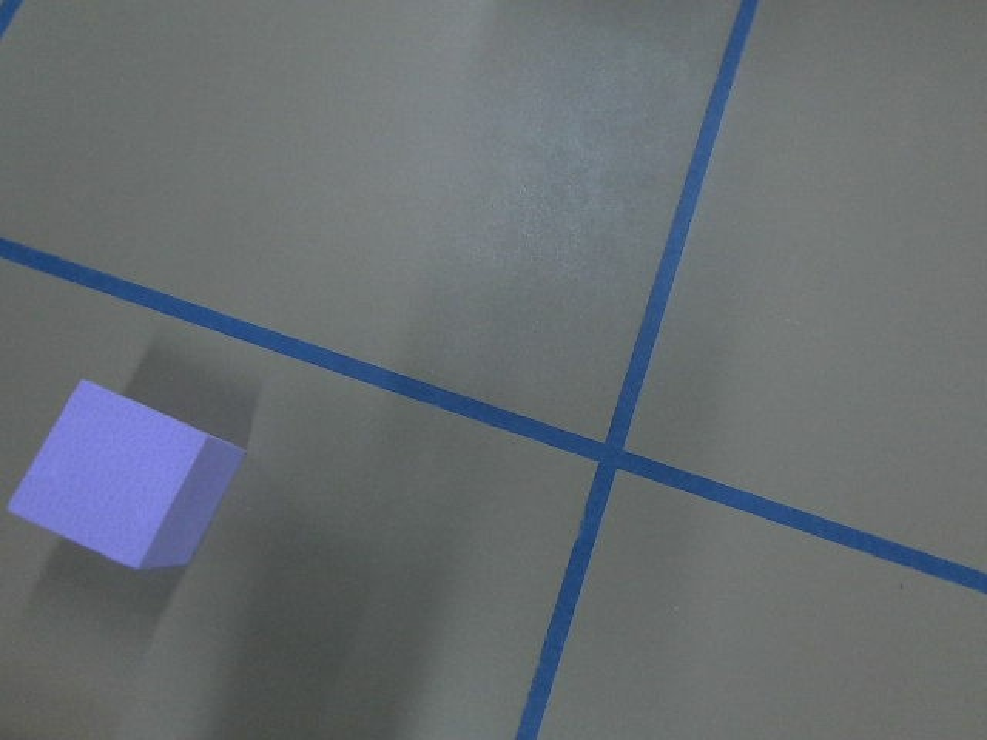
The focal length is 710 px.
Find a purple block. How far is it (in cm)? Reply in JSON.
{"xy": [128, 481], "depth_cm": 29.9}
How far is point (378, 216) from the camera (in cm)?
39.5
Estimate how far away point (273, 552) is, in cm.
35.5
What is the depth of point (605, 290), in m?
0.396
